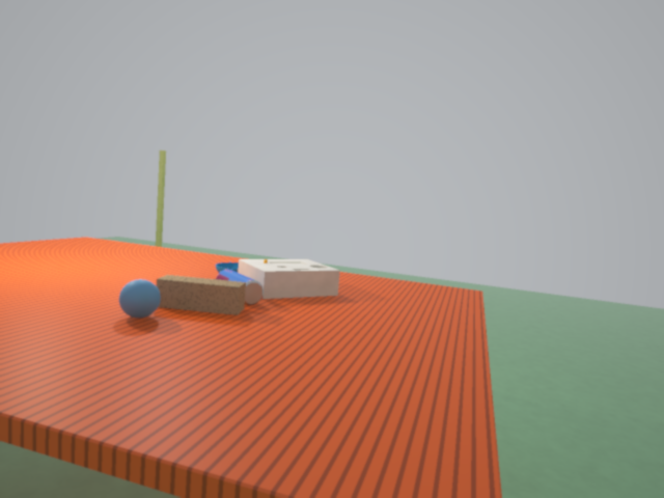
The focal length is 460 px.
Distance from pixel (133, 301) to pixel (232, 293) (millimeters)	175 millimeters
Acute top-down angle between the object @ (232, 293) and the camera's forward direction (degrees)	87°
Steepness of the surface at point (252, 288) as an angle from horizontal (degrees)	89°
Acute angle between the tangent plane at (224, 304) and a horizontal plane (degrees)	90°
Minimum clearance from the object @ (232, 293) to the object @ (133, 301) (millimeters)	42 millimeters
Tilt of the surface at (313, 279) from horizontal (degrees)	90°
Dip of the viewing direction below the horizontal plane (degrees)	7°
